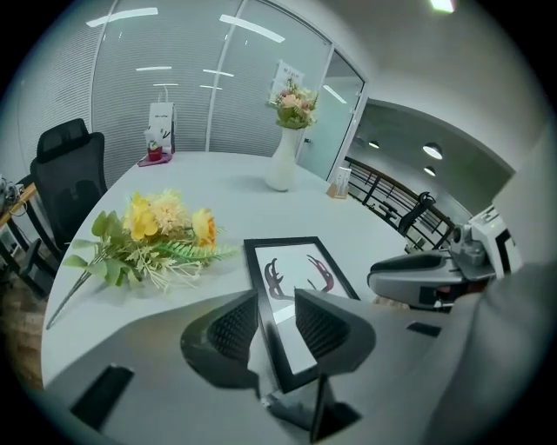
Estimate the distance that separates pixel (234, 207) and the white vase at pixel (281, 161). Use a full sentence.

The actual distance between pixel (234, 207) and the white vase at pixel (281, 161) is close to 21.2 cm.

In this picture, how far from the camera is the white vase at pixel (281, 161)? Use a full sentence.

Seen from the camera, the white vase at pixel (281, 161) lies at a depth of 38.9 cm.

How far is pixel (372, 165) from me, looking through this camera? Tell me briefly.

The photo places pixel (372, 165) at a depth of 419.3 cm.

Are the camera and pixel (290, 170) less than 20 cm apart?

No.

